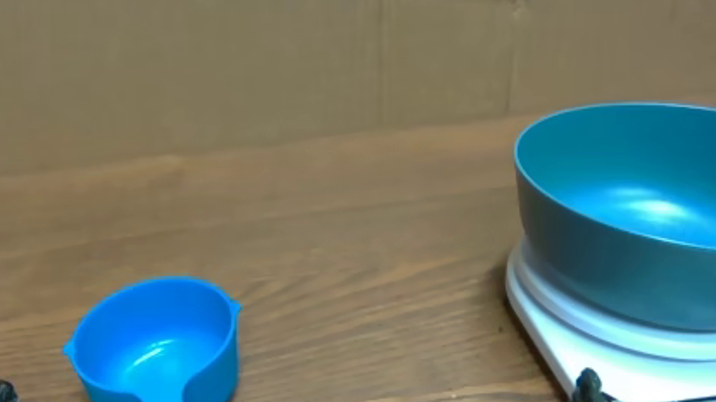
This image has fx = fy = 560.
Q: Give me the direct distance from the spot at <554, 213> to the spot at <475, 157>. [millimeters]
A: 277
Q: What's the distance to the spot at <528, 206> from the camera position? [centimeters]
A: 30.7
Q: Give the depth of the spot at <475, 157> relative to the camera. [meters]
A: 0.556
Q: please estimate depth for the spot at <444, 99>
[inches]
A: 24.8
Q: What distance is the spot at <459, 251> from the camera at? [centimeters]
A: 42.2
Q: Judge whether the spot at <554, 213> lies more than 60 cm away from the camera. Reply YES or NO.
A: NO
